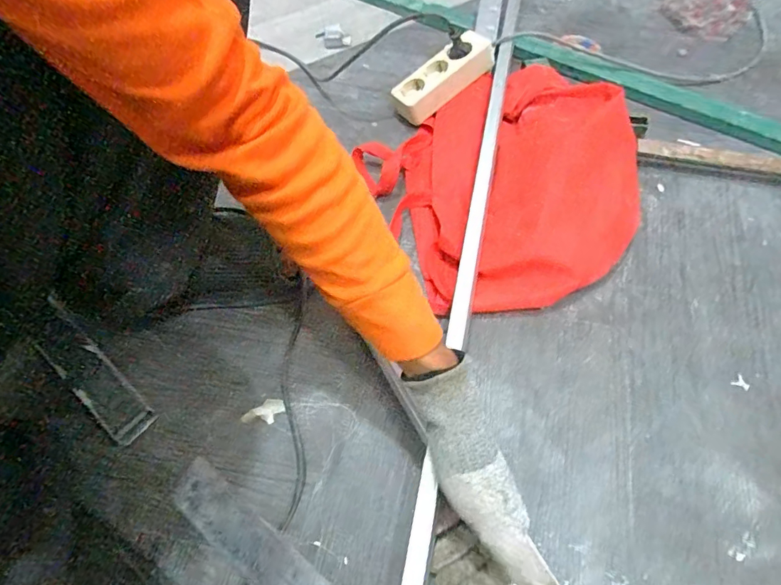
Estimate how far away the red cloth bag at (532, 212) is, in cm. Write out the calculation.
Endpoints: (391, 231), (627, 105)
True span ~ 34.3 cm
Span in pixels = sqrt((627 - 391)**2 + (231 - 105)**2) = 268 px
Focal length ~ 450 px
Distance from the camera = focal length * true span / span in pixels = 450 * 34.3 / 268 = 57.6 cm
